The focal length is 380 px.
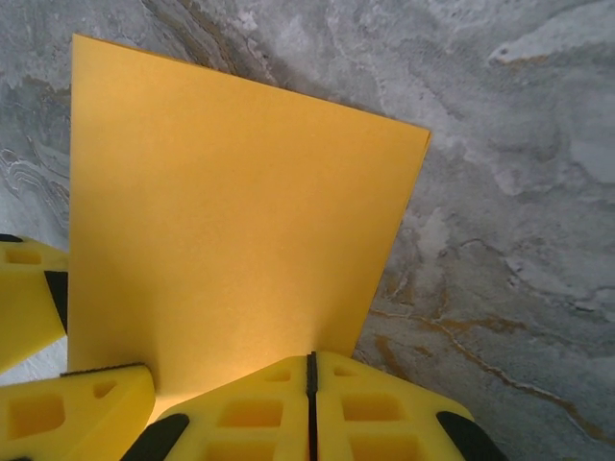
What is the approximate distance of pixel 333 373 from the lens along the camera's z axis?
0.262 feet

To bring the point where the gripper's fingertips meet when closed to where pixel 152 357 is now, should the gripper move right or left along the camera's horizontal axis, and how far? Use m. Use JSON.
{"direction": "left", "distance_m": 0.046}

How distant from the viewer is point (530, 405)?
7.0cm

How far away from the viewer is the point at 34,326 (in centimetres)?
12.9

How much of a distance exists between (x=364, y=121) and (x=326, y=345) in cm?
5.3

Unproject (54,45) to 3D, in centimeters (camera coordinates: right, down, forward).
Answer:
(-9.3, -6.8, 13.6)

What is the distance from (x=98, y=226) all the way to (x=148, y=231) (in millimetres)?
14

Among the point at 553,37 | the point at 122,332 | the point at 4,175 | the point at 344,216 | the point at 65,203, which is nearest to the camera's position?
the point at 553,37

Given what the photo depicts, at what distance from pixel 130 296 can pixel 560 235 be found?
10.2cm

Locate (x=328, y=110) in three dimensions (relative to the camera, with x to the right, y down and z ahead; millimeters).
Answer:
(4, -25, 79)

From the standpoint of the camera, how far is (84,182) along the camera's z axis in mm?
99

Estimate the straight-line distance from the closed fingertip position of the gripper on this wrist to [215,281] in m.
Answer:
0.03

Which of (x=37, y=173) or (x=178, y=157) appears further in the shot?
(x=37, y=173)

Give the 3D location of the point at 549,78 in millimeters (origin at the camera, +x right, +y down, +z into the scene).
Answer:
(38, -24, 59)

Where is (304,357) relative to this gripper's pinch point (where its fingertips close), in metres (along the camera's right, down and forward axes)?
(-0.002, -0.006, -0.006)

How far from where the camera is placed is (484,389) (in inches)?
2.91

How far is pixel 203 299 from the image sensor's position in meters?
0.10

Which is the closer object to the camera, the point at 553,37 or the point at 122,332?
the point at 553,37

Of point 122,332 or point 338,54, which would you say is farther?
point 122,332

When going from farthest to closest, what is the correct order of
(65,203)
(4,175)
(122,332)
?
(4,175) → (65,203) → (122,332)

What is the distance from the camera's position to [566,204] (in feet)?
0.20

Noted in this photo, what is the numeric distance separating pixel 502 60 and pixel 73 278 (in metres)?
0.12

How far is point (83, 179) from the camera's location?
9.9 centimetres

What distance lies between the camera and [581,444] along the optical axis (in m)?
0.07

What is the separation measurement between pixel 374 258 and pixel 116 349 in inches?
3.22

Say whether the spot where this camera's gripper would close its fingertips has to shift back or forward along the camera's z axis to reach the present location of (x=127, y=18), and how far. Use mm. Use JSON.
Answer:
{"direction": "forward", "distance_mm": 18}
